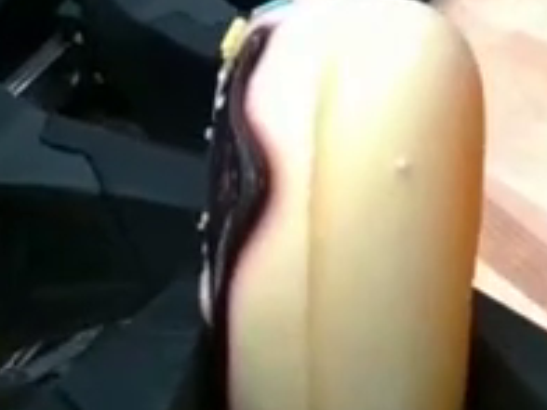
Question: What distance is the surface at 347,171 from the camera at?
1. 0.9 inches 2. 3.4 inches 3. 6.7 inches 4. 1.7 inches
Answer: 2.

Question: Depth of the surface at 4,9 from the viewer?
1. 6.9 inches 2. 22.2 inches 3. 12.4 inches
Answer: 1.

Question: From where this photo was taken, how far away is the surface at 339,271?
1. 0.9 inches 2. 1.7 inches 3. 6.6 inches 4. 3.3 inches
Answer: 4.

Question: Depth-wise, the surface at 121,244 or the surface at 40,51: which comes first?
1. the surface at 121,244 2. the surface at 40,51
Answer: 1.

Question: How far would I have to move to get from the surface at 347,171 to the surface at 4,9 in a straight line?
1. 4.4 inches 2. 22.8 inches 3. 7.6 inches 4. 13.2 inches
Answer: 1.

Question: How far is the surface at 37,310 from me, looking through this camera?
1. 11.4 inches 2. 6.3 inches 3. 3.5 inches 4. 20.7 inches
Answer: 2.

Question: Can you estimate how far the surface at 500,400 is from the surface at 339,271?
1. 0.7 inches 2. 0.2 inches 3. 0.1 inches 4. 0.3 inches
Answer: 1.

